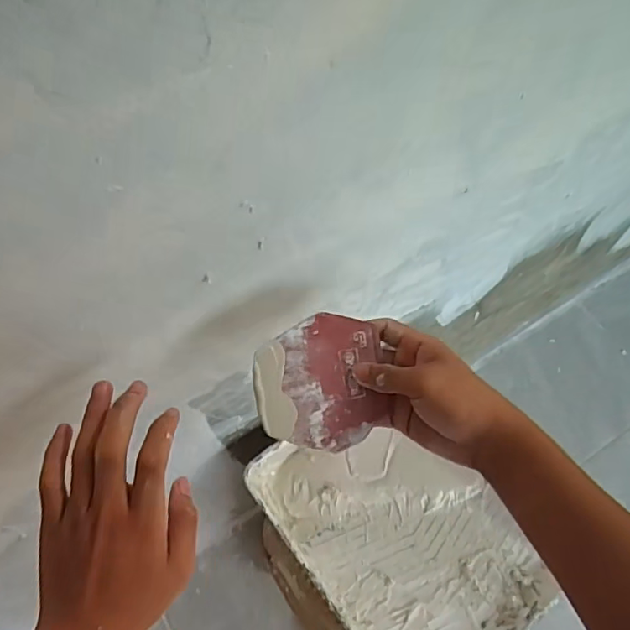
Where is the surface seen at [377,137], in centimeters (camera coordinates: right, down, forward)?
(4.2, -11.7, 35.9)

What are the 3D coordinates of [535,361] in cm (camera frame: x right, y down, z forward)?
(51.9, 11.1, 126.8)

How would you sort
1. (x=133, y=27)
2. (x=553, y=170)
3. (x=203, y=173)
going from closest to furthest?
(x=133, y=27), (x=203, y=173), (x=553, y=170)

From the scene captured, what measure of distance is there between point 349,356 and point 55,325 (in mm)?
199

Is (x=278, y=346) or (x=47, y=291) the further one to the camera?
(x=278, y=346)

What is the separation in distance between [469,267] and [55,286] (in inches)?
20.42

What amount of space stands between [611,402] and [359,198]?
3.496 ft

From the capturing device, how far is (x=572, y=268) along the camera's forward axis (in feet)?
3.330

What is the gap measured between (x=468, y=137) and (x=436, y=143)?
39 mm

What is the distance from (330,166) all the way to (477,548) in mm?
539

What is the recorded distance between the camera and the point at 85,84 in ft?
0.732

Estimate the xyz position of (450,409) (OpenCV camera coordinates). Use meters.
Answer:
(0.089, 0.063, 0.356)

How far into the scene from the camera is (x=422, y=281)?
0.635 meters

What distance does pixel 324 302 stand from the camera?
0.536 metres

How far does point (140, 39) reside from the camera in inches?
8.65

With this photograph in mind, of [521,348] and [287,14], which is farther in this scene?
[521,348]

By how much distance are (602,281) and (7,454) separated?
1.283 meters

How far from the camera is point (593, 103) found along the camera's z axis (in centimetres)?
50.6

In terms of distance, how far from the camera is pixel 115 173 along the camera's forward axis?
0.881ft

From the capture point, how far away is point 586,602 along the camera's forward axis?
1.011ft

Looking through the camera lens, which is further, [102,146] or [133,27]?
[102,146]

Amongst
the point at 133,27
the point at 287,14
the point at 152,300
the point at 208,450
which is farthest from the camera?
the point at 208,450

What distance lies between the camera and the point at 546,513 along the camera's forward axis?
332 mm
